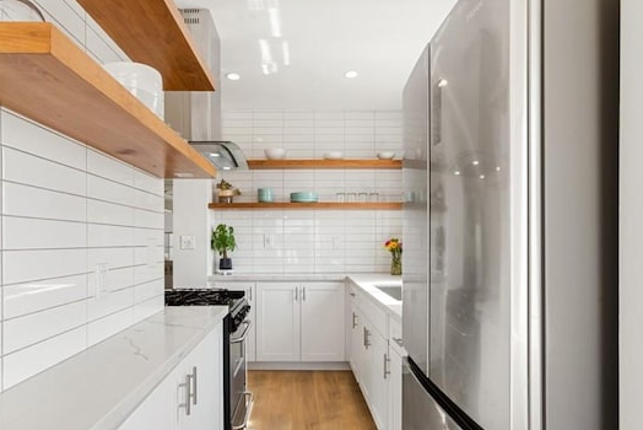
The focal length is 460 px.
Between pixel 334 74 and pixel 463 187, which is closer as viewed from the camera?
pixel 463 187

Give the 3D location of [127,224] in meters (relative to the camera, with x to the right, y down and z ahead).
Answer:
(-0.76, 0.04, 1.76)

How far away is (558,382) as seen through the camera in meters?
0.85

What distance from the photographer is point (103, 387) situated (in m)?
0.99

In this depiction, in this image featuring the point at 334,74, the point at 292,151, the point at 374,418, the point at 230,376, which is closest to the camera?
the point at 230,376

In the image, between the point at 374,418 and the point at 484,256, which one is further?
the point at 374,418

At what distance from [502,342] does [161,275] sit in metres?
1.71

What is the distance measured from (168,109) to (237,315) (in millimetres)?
1384

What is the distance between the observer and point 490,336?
36.4 inches

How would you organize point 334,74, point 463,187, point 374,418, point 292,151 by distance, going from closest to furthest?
point 463,187 < point 374,418 < point 334,74 < point 292,151

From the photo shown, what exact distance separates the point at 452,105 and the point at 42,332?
1169mm

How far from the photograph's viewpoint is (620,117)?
835 millimetres

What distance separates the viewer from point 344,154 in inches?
184

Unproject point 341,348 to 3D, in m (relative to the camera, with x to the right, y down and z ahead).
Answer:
(0.18, 1.18, 4.05)

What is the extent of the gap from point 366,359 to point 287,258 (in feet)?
5.66

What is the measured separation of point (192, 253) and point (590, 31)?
3.55 m

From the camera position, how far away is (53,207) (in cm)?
121

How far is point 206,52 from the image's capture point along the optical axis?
2.56 metres

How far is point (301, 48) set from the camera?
3111mm

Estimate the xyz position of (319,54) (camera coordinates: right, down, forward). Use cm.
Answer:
(-2, -110, 321)

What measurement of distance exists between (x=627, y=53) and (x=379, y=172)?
386 cm

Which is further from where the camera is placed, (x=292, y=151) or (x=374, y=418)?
(x=292, y=151)

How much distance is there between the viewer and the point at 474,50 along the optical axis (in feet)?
3.32
